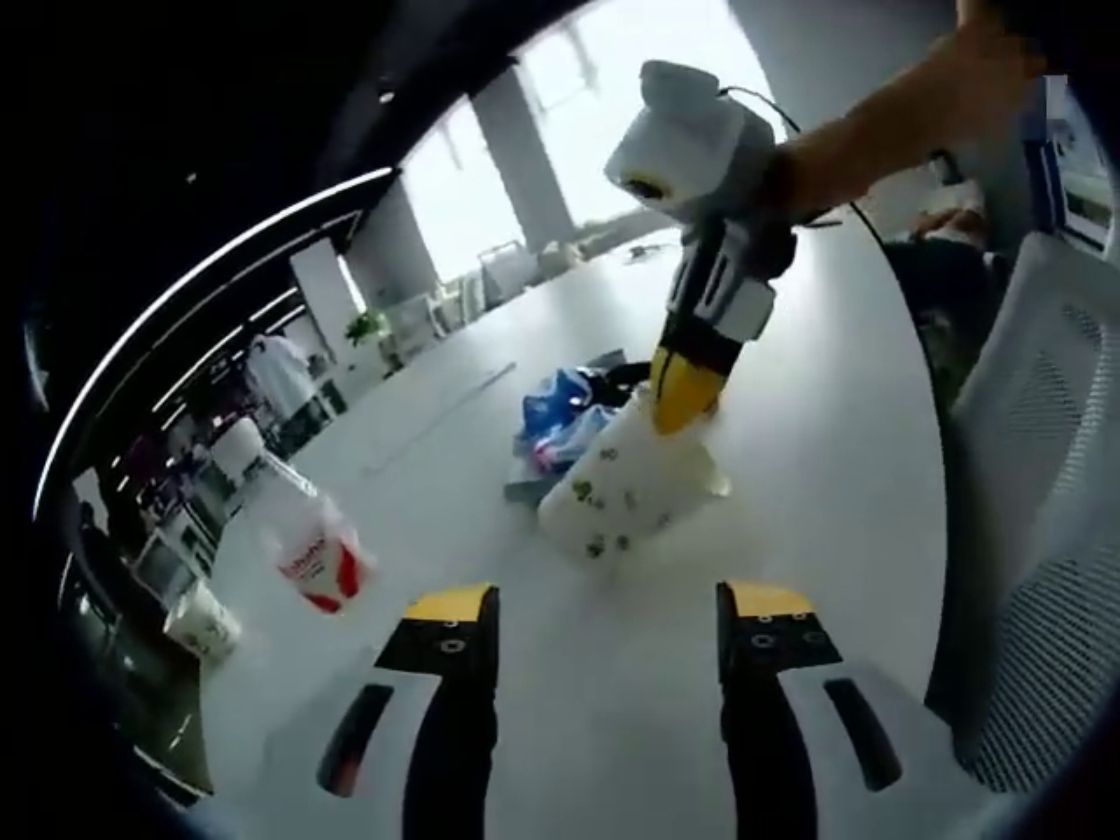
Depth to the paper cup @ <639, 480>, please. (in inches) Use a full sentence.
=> Measured from the camera, the paper cup @ <639, 480> is 6.2 in away.
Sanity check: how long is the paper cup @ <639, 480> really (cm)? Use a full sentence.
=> Taking its longest dimension, the paper cup @ <639, 480> measures about 9.0 cm.
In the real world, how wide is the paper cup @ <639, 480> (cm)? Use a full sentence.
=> A gripper closing on the paper cup @ <639, 480> needs an opening of about 5.1 cm.
